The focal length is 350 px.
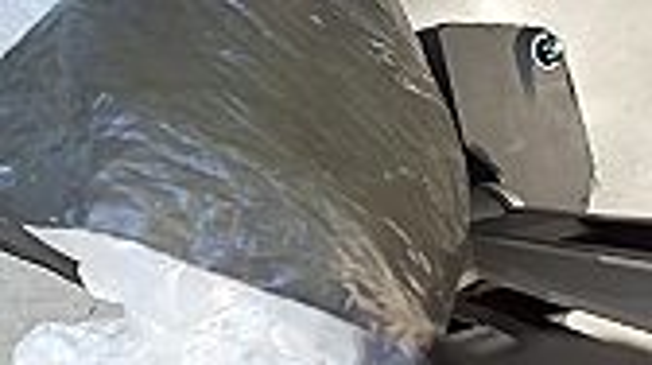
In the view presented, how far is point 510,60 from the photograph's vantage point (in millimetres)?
533

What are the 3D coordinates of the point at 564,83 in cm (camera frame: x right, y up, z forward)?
(37.6, 15.7, 55.4)

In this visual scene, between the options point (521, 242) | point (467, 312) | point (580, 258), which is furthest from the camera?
point (467, 312)

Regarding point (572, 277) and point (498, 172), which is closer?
point (572, 277)

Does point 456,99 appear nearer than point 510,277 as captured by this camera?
No

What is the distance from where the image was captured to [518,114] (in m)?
0.523

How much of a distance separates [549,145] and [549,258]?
16.43 inches

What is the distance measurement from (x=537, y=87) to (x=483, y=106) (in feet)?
0.355

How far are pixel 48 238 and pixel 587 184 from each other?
2.164ft

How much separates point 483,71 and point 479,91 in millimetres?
32

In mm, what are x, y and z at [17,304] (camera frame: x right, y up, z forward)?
(-540, -214, 615)

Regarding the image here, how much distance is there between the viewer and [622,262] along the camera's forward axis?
190 mm

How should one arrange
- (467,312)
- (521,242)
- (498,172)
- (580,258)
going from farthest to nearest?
1. (498,172)
2. (467,312)
3. (521,242)
4. (580,258)

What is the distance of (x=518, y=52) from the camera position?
1.762 ft

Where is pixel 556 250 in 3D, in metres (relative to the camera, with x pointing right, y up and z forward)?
(0.122, -0.036, 0.185)

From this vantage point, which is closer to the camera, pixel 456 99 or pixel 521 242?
pixel 521 242

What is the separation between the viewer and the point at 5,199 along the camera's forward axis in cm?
13.2

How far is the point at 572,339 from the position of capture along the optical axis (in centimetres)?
17.1

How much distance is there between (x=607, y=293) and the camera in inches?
7.45

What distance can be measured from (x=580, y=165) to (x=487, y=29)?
255 mm

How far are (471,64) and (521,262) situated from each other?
1.287 ft

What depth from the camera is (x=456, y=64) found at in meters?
0.505

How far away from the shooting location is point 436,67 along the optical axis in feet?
1.655
